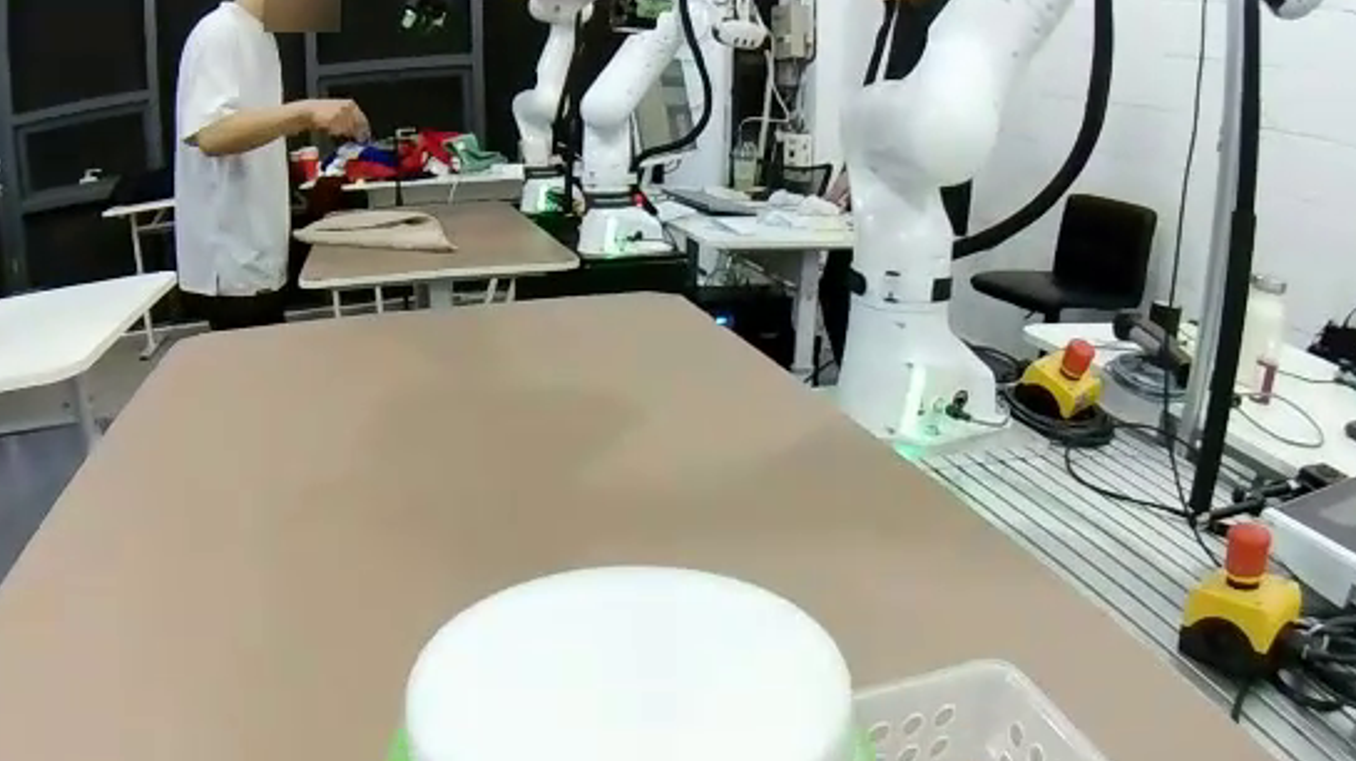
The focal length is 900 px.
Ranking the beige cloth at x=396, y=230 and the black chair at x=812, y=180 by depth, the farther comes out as the black chair.
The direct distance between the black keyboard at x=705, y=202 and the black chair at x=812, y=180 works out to 2407 mm.
